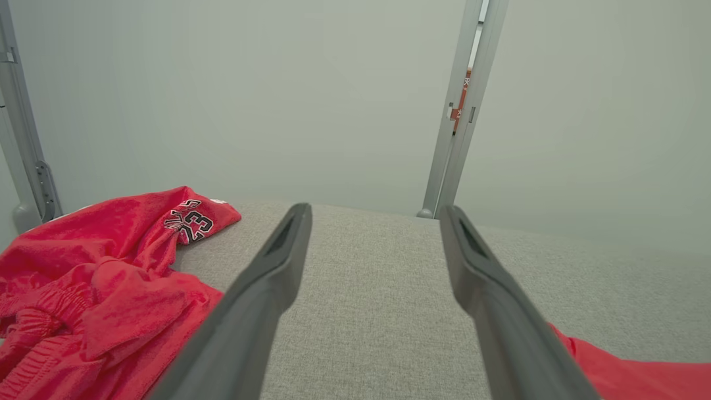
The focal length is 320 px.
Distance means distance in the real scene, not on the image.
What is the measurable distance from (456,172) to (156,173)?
0.758 metres

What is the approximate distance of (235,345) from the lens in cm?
6.5

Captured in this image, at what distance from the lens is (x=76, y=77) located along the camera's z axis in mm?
746

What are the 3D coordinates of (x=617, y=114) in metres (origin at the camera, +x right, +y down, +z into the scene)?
(0.575, -0.189, 0.672)

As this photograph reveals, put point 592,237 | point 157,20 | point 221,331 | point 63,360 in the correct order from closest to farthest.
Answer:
point 221,331
point 63,360
point 157,20
point 592,237

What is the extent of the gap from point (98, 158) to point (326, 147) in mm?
598

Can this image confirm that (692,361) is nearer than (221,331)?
No

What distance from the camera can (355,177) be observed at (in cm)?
79.1

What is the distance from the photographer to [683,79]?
24.71 inches

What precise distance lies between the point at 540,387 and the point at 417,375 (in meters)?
0.214

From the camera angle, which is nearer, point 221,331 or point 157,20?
point 221,331

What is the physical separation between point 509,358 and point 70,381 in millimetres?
215

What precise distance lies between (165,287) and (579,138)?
0.822 meters

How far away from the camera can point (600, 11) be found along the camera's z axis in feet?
1.958

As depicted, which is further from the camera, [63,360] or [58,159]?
[58,159]

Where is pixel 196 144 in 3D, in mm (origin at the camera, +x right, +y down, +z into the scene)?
(-389, -137, 791)

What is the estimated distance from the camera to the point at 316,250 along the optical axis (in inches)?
14.71

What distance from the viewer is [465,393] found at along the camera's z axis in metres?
0.233

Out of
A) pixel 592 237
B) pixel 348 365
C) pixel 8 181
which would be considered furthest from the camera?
pixel 592 237

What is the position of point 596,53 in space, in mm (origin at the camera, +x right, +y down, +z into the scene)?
(495, -302, 628)

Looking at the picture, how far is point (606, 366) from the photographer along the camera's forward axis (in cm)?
25.4

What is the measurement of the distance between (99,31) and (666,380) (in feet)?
3.538

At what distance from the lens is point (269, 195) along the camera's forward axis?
0.832 m
